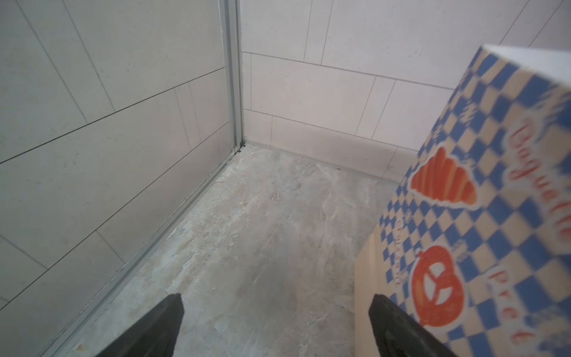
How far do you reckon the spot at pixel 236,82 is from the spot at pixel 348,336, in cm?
Around 47.1 centimetres.
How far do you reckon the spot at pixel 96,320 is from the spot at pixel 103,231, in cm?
Around 10.3 centimetres.
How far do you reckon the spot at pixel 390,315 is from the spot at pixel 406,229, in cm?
Around 12.8 centimetres.
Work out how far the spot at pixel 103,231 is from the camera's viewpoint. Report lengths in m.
Around 0.269 metres.
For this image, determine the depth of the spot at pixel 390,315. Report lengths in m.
Around 0.081 metres.
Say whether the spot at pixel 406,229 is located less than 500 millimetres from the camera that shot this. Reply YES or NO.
YES.
